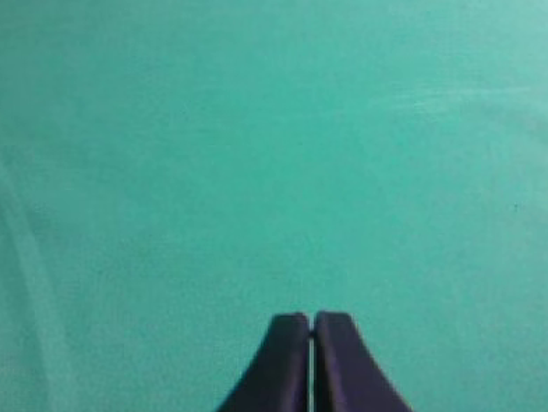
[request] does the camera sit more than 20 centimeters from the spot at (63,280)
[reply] yes
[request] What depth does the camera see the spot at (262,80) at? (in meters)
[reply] 0.403 meters from the camera.
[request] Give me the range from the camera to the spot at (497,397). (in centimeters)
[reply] Somewhere near 25.2 centimeters.
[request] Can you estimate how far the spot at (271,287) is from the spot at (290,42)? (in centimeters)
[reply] Straight line: 19.4 centimeters.
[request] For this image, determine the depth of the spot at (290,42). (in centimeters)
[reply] Looks like 43.0 centimeters.
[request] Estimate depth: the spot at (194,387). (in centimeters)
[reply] Roughly 26.3 centimeters from the viewpoint.
